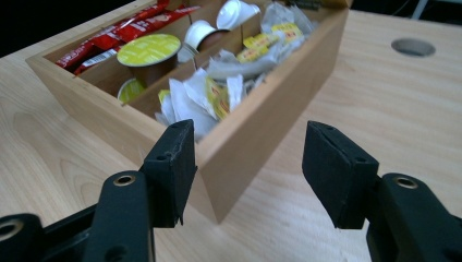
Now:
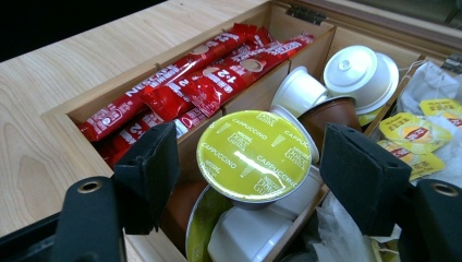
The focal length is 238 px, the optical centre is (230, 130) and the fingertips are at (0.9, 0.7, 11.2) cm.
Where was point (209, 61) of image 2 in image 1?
[136, 21]
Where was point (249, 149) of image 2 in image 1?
[146, 48]
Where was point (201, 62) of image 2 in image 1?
[130, 22]
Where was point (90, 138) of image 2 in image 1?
[61, 66]
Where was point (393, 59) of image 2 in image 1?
[260, 6]
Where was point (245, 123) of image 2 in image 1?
[146, 38]
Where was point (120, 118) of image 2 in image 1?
[77, 55]
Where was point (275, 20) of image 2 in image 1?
out of view
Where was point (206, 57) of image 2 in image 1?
[134, 19]
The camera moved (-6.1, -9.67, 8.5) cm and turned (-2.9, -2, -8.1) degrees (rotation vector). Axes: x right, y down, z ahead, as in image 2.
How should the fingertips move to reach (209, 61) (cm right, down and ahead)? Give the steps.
Same point in image 1: (136, 21)
Lens distortion: small
With the camera's turn undone = (136, 21) rotated by (2.9, 2, 8.1) degrees = (160, -4)
Parallax in y = -4 - 61 = -65 px
Pixels from centre = -4 - 130 = -134 px
Depth = (focal length * move down - pixels from centre * move ahead) / parallax = (238 * (-9.67) - (-134) * 8.5) / (-65) = (-2301.46 - (-1139)) / (-65) = -1162.46 / (-65) = 17.9 cm
Right of the camera = (x - centre x) * depth / focal length = (209 - 230) * 17.9 / 238 = -1.6 cm
Down from the camera = (y - centre y) * depth / focal length = (61 - 130) * 17.9 / 238 = -5.2 cm
Offset = (right, down, depth) - fingertips = (-1.6, -5.2, 17.9) - (0.9, 0.7, 11.2) = (-2.5, -5.9, 6.7) cm
Would the fingertips close on that exact spot? no
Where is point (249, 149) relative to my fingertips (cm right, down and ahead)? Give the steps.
Same point in image 1: (146, 48)
Lens distortion: small
With the camera's turn undone = (146, 48) rotated by (2.9, 2, 8.1) degrees = (167, 25)
Parallax in y = 25 - 149 = -124 px
Pixels from centre = 25 - 130 = -105 px
Depth = (focal length * move down - pixels from centre * move ahead) / parallax = (238 * (-9.67) - (-105) * 8.5) / (-124) = (-2301.46 - (-892.5)) / (-124) = -1408.96 / (-124) = 11.4 cm
Right of the camera = (x - centre x) * depth / focal length = (249 - 230) * 11.4 / 238 = 0.9 cm
Down from the camera = (y - centre y) * depth / focal length = (149 - 130) * 11.4 / 238 = 0.9 cm
Offset = (right, down, depth) - fingertips = (0.9, 0.9, 11.4) - (0.9, 0.7, 11.2) = (0.0, 0.2, 0.2) cm
Would the fingertips close on that exact spot? yes
